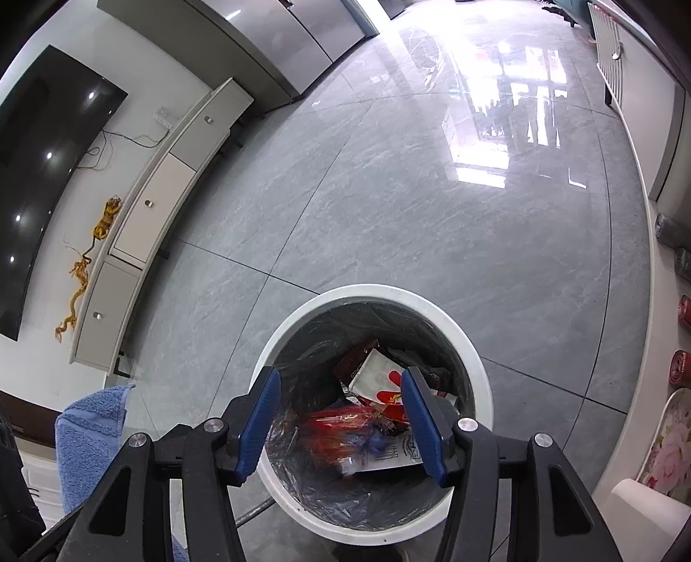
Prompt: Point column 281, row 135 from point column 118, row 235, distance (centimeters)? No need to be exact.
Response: 97

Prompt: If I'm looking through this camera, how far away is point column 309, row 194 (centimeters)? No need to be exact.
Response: 85

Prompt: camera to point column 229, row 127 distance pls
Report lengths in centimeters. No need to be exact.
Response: 131

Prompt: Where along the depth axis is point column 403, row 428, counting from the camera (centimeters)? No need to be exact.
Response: 30

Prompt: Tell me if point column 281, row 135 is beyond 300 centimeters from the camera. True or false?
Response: False.

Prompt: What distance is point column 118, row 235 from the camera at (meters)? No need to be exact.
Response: 1.00

